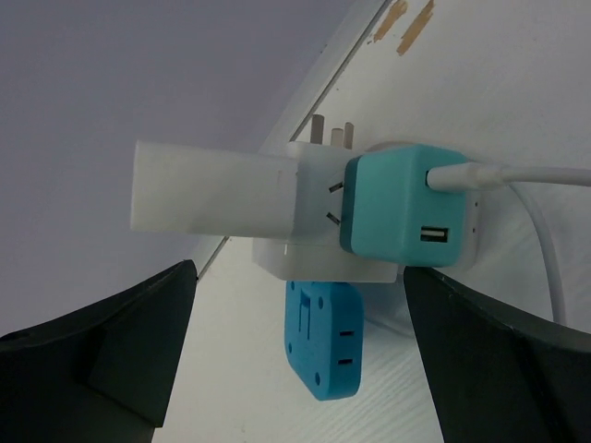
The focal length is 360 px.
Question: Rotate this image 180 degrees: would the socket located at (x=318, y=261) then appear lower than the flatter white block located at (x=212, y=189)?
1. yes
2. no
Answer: 2.

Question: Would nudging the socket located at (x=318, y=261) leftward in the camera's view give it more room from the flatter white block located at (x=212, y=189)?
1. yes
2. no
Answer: 2.

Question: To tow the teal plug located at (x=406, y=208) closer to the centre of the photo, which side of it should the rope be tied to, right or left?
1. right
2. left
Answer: 2.

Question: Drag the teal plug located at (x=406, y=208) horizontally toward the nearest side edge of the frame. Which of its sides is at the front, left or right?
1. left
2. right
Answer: 2.

